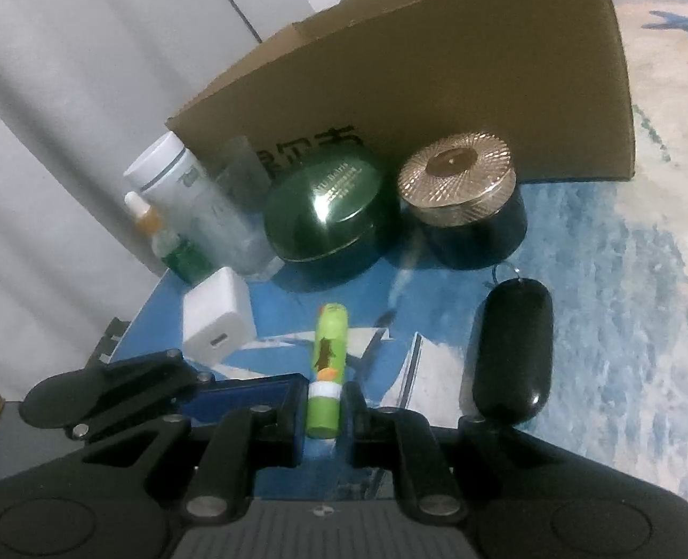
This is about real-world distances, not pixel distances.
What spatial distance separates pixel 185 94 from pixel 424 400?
128.3cm

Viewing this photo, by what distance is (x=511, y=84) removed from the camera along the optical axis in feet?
0.525

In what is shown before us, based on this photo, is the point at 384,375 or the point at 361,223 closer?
the point at 384,375

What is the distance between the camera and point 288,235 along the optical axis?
0.209m

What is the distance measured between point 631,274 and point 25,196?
44.69 inches

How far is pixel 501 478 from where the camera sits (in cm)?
6.2

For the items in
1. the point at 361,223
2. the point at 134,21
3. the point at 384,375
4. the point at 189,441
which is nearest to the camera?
the point at 189,441

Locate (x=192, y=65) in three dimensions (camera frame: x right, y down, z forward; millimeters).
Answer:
(-489, -717, 1117)

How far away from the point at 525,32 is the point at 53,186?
107.2 centimetres

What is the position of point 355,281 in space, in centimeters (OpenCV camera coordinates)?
(0.6, 0.1, 22.4)

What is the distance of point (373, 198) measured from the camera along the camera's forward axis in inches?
7.67

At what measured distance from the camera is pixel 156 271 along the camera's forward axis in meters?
1.080

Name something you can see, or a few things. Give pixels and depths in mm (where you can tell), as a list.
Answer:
- gold-lidded jar [465,199]: 157 mm
- blue table cover [594,273]: 150 mm
- green domed jar [327,215]: 195 mm
- green tube [327,359]
- open cardboard box [433,70]: 172 mm
- black oval key fob [510,348]: 136 mm

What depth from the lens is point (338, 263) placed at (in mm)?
209

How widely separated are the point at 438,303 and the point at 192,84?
4.162 feet

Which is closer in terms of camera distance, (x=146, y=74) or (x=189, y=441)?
(x=189, y=441)

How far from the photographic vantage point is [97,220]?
36.78 inches

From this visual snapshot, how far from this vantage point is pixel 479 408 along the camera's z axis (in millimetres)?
131
